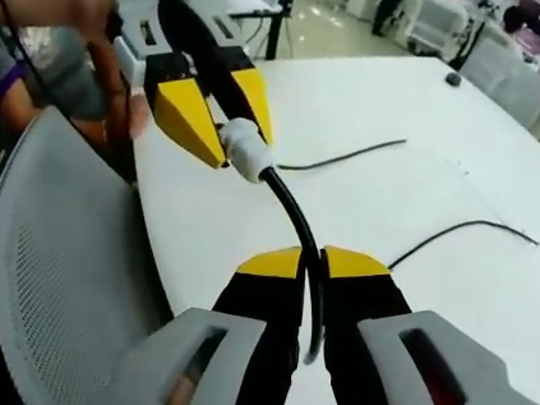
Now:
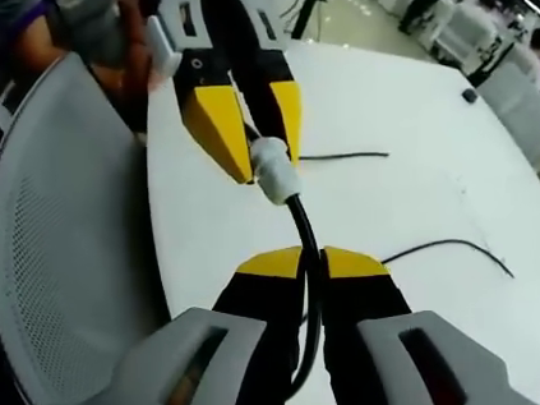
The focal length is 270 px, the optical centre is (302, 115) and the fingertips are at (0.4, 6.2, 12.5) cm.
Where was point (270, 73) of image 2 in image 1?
[230, 64]
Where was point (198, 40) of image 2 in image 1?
[159, 47]
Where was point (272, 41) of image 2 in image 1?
[229, 40]
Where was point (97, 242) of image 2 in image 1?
[104, 284]
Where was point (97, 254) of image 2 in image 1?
[106, 296]
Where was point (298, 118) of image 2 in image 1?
[264, 101]
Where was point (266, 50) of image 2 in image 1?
[224, 47]
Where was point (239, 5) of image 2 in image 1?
[194, 16]
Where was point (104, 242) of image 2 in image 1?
[111, 283]
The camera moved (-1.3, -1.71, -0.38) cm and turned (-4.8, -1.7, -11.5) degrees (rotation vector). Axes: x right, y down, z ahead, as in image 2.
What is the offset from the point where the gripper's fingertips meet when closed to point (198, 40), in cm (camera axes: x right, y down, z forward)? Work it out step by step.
In image 1: (159, 47)
Lens distortion: too large to triangulate
Depth ≈ 13.1 cm
Right of the camera ≈ -5.5 cm
Down from the camera ≈ -4.0 cm
From the fingertips = (right, down, depth) - fingertips = (-5.5, -4.0, 13.1) - (0.4, 6.2, 12.5) = (-5.9, -10.2, 0.6) cm
Between the fingers? no
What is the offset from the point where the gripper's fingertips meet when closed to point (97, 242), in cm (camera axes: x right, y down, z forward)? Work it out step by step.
In image 1: (104, 284)
Lens distortion: too large to triangulate
Depth ≈ 21.2 cm
Right of the camera ≈ -23.0 cm
Down from the camera ≈ 14.1 cm
From the fingertips = (right, down, depth) - fingertips = (-23.0, 14.1, 21.2) - (0.4, 6.2, 12.5) = (-23.4, 7.9, 8.7) cm
Between the fingers? no
